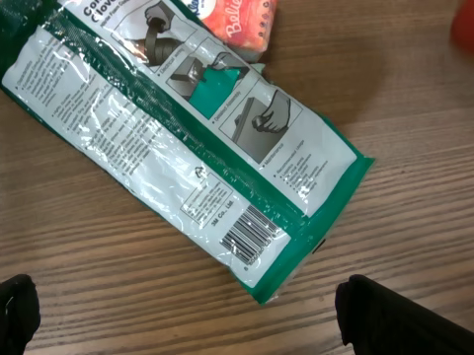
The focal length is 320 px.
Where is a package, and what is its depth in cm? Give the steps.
Location: (243, 167)
Edge pixels: (115, 177), (224, 44)
Apparent span = sqrt((224 - 115)**2 + (177 - 44)**2) = 172 px
Real span ~ 12.1 cm
Depth = focal length * real span / apparent span = 320 * 12.1 / 172 = 22.5 cm
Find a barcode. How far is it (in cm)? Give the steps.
Location: (252, 233)
Edge pixels: (234, 255), (265, 217)
Apparent span = sqrt((265 - 234)**2 + (255 - 217)**2) = 49 px
Real span ~ 3.6 cm
Depth = focal length * real span / apparent span = 320 * 3.6 / 49 = 23.5 cm
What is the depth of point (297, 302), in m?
0.269
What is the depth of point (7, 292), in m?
0.081
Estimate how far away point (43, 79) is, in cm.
22.0
